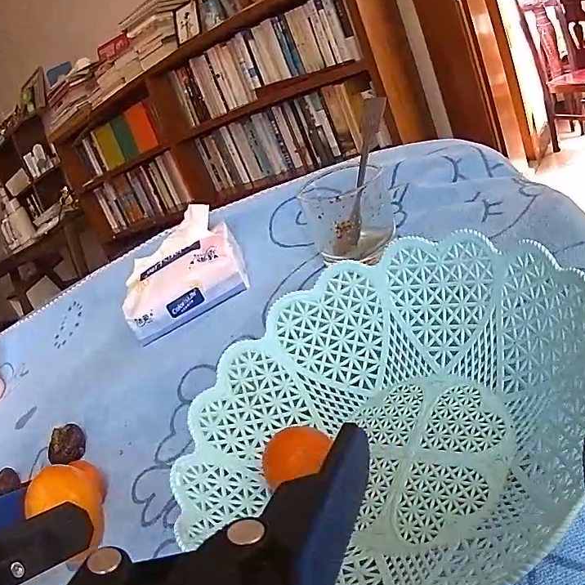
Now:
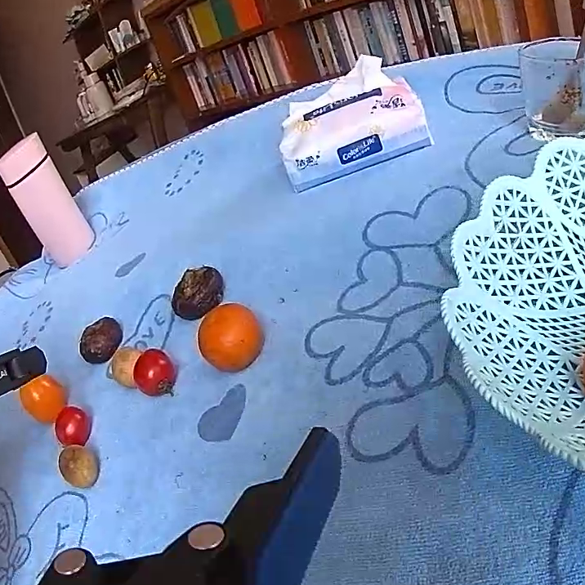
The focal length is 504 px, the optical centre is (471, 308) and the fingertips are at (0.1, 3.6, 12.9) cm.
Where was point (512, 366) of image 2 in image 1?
[235, 515]
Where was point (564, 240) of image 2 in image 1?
[300, 388]
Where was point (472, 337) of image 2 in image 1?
[198, 495]
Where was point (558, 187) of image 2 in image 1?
[291, 340]
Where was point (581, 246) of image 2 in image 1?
[317, 390]
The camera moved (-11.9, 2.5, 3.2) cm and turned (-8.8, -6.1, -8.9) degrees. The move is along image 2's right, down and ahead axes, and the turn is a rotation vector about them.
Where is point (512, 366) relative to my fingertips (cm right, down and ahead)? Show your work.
In image 1: (235, 515)
Lens distortion: too large to triangulate
Depth: about 20.0 cm
Right of the camera = (x - centre x) * depth / focal length = (512 - 471) * 20.0 / 504 = 1.6 cm
Down from the camera = (y - centre y) * depth / focal length = (366 - 308) * 20.0 / 504 = 2.3 cm
Offset = (right, down, depth) - fingertips = (1.6, 2.3, 20.0) - (0.1, 3.6, 12.9) = (1.5, -1.3, 7.1) cm
Between the fingers? no
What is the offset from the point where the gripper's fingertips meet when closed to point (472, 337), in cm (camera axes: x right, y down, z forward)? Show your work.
In image 1: (198, 495)
Lens distortion: too large to triangulate
Depth: about 19.4 cm
Right of the camera = (x - centre x) * depth / focal length = (472 - 471) * 19.4 / 504 = 0.0 cm
Down from the camera = (y - centre y) * depth / focal length = (337 - 308) * 19.4 / 504 = 1.1 cm
Offset = (right, down, depth) - fingertips = (0.0, 1.1, 19.4) - (0.1, 3.6, 12.9) = (-0.1, -2.5, 6.5) cm
Between the fingers? no
